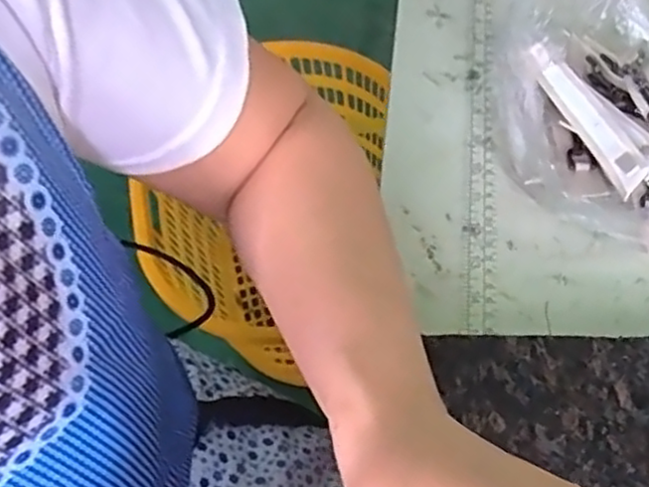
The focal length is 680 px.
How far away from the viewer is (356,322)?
0.252 meters

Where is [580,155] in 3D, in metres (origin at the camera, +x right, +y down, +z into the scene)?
(0.169, -0.059, 0.426)

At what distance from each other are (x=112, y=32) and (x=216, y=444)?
0.239 metres

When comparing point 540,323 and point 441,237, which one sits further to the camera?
point 441,237

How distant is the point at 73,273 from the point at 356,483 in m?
0.113

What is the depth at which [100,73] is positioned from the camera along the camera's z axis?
25.9cm

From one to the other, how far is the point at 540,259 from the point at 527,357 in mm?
86

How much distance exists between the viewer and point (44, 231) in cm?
23.6

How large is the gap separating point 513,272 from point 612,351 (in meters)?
0.085

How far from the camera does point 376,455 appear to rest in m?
0.210

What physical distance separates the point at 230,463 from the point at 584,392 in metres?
0.207

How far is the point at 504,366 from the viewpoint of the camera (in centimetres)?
32.8

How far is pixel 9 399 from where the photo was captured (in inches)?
8.72

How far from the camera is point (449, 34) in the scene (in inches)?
20.97

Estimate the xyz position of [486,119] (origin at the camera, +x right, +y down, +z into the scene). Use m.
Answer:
(0.114, -0.086, 0.465)

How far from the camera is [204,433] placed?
1.341 feet

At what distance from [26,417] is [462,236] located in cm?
25.8

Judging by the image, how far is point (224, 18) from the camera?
0.302 meters

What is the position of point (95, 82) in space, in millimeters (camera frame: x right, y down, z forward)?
(-72, -53, 260)
